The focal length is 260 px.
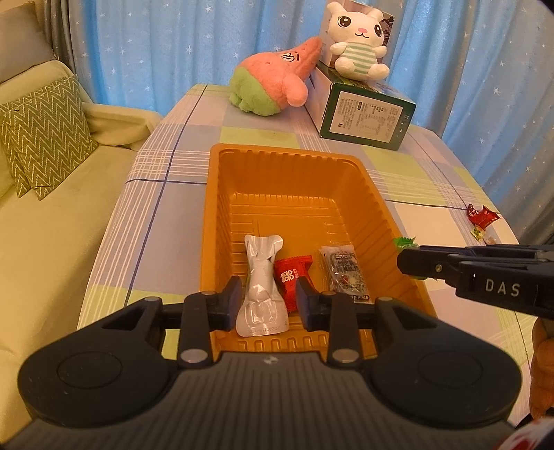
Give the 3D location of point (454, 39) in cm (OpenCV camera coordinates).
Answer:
(57.3, -56.1, 49.7)

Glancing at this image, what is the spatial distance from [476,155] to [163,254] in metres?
1.072

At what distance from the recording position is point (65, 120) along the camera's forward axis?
719mm

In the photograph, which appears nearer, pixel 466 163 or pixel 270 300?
pixel 270 300

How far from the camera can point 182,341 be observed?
0.066 metres

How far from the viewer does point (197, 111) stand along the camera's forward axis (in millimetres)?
519

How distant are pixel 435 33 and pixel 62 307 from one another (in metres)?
1.389

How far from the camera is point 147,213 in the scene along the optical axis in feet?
1.024

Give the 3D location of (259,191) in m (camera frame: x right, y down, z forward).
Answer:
(-0.015, -0.040, 0.364)

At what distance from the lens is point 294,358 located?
60mm

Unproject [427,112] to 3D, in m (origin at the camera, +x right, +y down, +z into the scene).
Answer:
(0.550, -0.377, 0.728)

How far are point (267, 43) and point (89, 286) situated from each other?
2.816 ft

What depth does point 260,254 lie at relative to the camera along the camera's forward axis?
0.891ft

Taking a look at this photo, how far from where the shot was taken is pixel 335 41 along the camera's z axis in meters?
0.428

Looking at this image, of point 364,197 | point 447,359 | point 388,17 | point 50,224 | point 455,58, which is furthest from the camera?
point 50,224

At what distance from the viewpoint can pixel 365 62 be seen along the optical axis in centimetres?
42.0

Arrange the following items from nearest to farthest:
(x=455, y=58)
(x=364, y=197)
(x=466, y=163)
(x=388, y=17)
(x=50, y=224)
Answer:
1. (x=364, y=197)
2. (x=388, y=17)
3. (x=455, y=58)
4. (x=50, y=224)
5. (x=466, y=163)

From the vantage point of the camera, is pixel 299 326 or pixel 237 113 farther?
pixel 237 113

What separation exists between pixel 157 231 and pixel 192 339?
10.13 inches

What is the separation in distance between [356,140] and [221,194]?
361 mm

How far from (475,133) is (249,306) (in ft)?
3.336

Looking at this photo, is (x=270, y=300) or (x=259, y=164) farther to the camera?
(x=259, y=164)

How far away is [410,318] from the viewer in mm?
79
